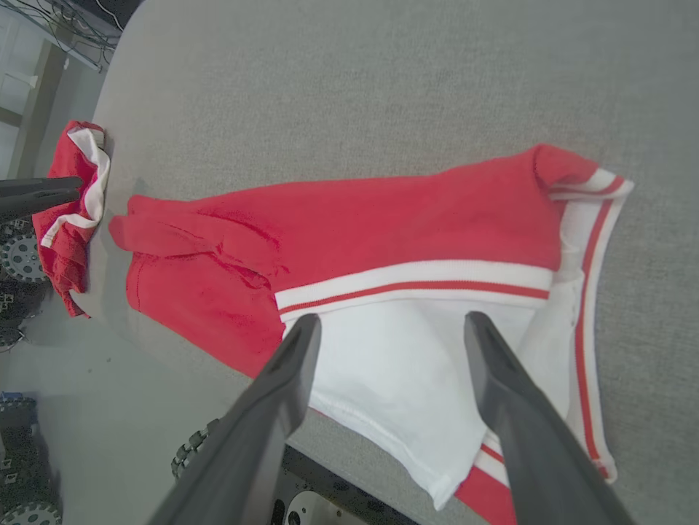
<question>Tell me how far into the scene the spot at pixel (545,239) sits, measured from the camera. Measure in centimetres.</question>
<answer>14.1 cm.</answer>
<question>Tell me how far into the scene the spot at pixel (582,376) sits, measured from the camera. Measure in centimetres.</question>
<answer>14.2 cm.</answer>
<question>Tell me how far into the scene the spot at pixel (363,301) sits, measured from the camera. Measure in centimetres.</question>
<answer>18.0 cm.</answer>
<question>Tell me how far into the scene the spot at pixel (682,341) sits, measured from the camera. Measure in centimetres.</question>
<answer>12.6 cm.</answer>
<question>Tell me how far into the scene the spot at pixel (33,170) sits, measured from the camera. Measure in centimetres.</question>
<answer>212.5 cm.</answer>
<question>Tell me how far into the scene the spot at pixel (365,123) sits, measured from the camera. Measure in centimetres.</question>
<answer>23.0 cm.</answer>
